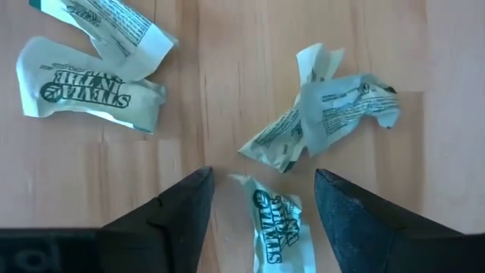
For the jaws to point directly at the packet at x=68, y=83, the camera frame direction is up.
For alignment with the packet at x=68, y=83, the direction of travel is left.
